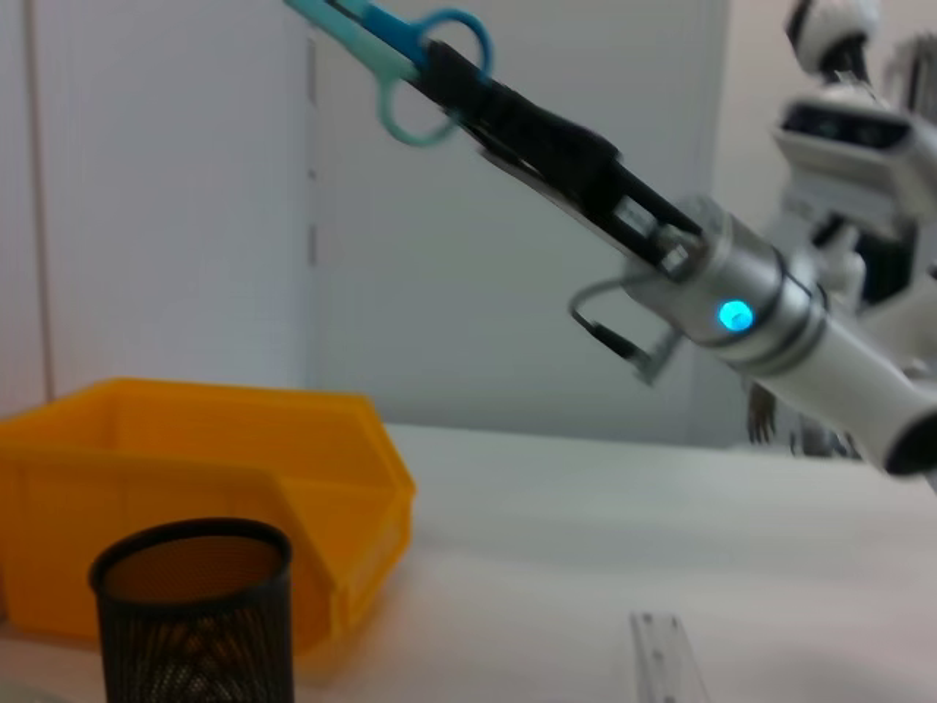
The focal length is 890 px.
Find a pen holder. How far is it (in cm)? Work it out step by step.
Position in the image: (198, 617)
Opposite edges: (96, 613), (291, 609)
Apparent size = √((291 − 96)² + (613 − 609)²) = 195 px
Real size ≈ 7.7 cm
Depth = focal length × real size ÷ apparent size = 890 × 7.7 ÷ 195 = 35.1 cm
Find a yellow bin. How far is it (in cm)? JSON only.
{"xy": [192, 485], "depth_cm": 45.8}
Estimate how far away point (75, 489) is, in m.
0.478
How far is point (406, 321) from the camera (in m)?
0.953
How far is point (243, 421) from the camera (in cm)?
58.6
